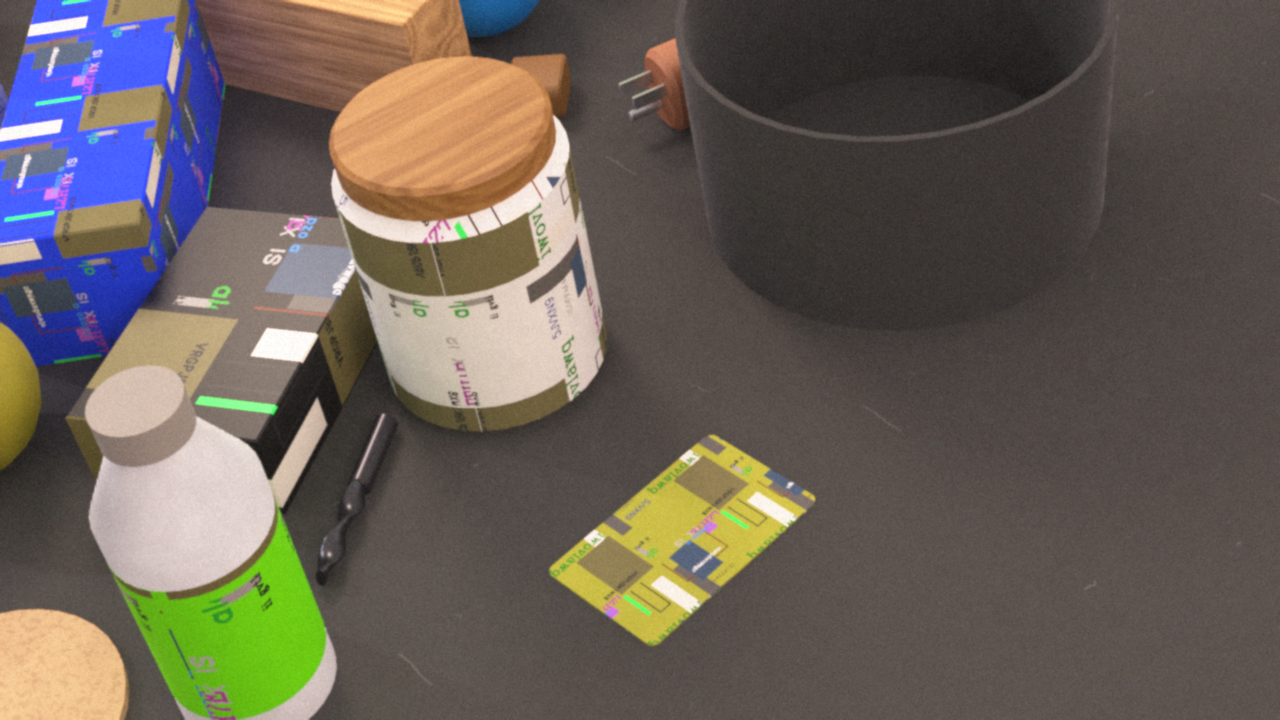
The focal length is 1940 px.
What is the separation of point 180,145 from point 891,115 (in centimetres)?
31.0

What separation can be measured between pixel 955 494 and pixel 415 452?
0.675ft

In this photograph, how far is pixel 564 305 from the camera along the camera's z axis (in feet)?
2.355

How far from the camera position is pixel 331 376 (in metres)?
0.754

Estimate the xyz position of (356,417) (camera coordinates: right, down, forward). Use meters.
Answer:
(-0.111, 0.023, 0.763)

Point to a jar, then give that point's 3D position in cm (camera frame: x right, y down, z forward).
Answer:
(469, 242), at (-5.9, -4.1, 67.5)

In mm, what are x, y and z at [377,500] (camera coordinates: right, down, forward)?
(-99, 53, 729)

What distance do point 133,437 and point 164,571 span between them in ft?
0.156

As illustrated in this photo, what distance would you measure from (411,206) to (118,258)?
0.167m

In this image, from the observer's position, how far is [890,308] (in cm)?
75.0

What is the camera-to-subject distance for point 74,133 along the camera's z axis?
81.2cm

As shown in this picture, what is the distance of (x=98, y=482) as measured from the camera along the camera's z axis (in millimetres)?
597

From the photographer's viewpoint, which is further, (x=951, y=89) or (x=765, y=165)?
(x=951, y=89)

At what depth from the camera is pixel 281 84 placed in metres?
0.921

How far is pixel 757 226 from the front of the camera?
29.61 inches

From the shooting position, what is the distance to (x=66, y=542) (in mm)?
735

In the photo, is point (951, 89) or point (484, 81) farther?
point (951, 89)

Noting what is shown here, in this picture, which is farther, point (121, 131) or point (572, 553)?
point (121, 131)
